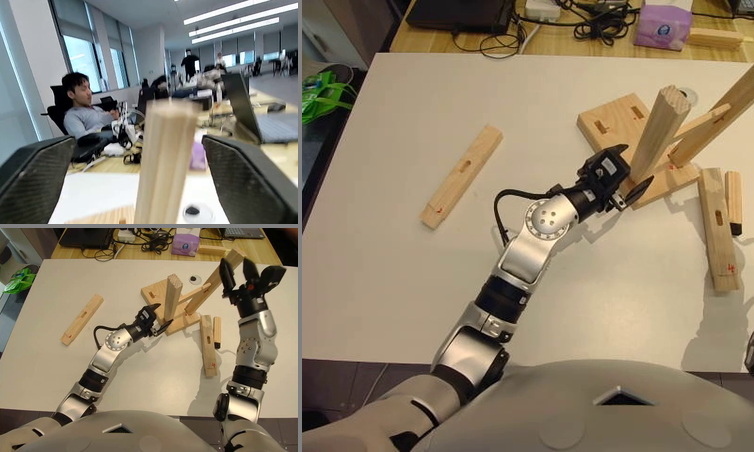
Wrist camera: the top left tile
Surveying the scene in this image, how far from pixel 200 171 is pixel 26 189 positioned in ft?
1.497

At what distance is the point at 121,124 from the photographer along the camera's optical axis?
708 mm

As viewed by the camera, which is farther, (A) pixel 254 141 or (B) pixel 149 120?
(A) pixel 254 141

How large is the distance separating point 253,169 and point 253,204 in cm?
1.3

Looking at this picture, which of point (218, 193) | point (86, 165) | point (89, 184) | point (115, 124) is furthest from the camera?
point (115, 124)

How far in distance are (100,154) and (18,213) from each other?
0.655m

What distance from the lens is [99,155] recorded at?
0.666 metres

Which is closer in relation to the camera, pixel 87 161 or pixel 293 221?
pixel 293 221

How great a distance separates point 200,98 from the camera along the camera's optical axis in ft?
3.980

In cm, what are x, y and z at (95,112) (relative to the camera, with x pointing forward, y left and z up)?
(128.3, 41.7, -0.1)

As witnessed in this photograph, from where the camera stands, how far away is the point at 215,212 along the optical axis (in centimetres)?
29.9

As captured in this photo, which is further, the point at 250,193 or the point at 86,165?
the point at 86,165

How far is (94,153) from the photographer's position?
0.661 meters

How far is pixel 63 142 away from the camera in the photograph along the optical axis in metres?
0.083

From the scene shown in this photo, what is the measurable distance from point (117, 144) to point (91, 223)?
42.9 centimetres

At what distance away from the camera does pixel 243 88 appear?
57.8cm

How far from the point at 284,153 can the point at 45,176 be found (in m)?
0.598

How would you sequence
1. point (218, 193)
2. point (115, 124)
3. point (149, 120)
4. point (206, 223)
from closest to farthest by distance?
point (218, 193) → point (149, 120) → point (206, 223) → point (115, 124)

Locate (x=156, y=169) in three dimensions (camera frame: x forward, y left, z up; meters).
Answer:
(0.111, -0.005, -0.039)

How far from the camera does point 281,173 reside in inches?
2.38

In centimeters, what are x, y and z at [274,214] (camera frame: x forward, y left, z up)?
(5.0, -3.8, -3.1)

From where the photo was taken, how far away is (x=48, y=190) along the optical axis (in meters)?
0.068
